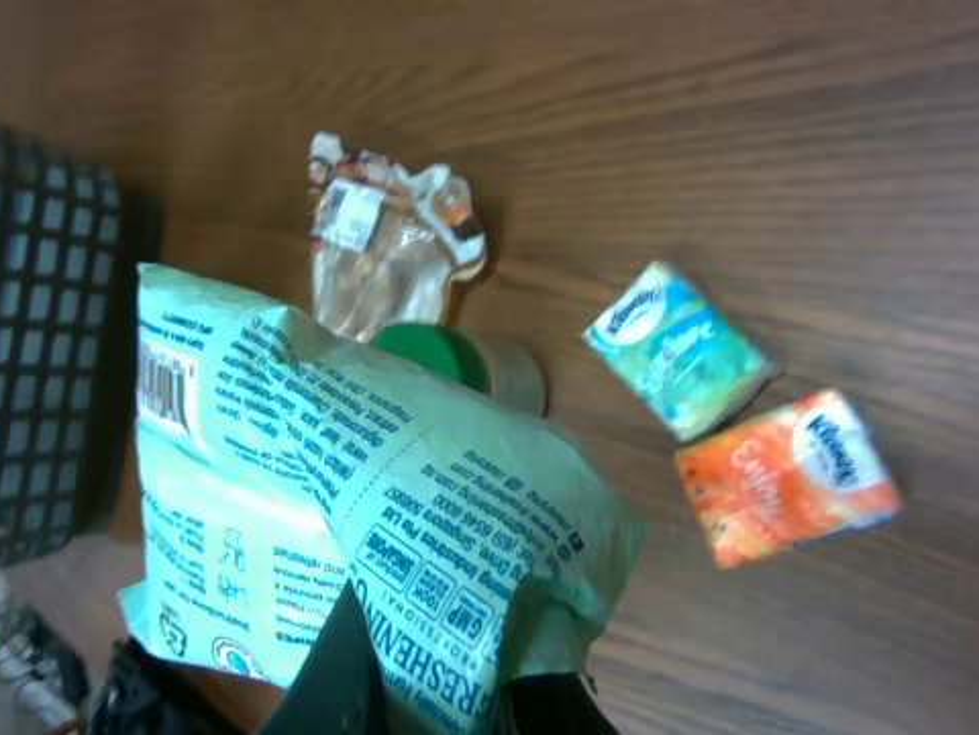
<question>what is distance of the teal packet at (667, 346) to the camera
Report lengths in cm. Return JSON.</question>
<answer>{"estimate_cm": 29.4}</answer>
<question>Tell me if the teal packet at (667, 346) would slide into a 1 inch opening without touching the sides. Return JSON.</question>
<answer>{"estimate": false}</answer>
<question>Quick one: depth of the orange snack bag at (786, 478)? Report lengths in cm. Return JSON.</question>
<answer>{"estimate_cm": 26.6}</answer>
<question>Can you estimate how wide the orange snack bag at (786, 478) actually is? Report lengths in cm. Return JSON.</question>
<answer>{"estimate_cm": 5.1}</answer>
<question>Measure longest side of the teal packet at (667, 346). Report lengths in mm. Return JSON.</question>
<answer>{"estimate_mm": 74}</answer>
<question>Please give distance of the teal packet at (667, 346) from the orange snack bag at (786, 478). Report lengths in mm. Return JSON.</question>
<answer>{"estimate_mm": 73}</answer>
